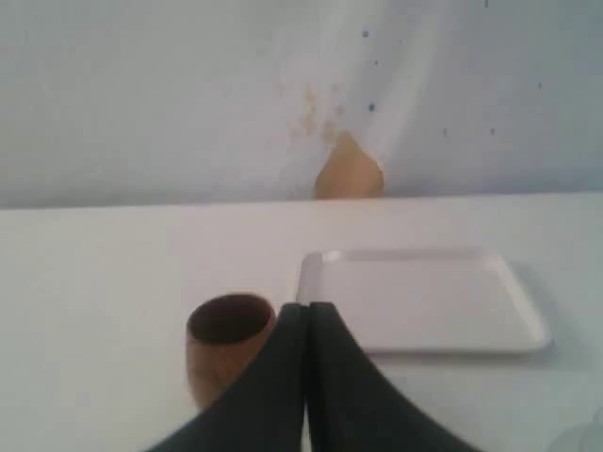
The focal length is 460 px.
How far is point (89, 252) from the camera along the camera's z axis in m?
0.616

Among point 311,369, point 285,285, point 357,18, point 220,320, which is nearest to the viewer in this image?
point 311,369

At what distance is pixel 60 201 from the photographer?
2.673 ft

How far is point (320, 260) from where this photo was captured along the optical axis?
558 millimetres

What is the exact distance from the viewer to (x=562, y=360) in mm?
385

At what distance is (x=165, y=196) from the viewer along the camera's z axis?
2.610 feet

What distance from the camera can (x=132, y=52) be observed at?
69.8 cm

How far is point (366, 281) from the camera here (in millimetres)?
511

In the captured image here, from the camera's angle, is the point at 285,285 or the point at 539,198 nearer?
the point at 285,285

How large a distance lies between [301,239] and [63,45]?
1.517 feet

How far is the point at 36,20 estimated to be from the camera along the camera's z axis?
687mm

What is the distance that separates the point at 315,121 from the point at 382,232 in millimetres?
213

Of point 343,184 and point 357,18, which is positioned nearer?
point 357,18

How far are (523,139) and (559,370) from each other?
17.04 inches

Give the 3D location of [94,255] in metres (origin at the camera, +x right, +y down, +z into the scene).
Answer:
(-0.268, 0.066, 0.609)

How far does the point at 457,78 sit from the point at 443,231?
233 millimetres

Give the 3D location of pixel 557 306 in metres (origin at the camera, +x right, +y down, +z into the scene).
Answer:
(0.248, 0.098, 0.453)

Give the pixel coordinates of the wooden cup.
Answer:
(227, 344)
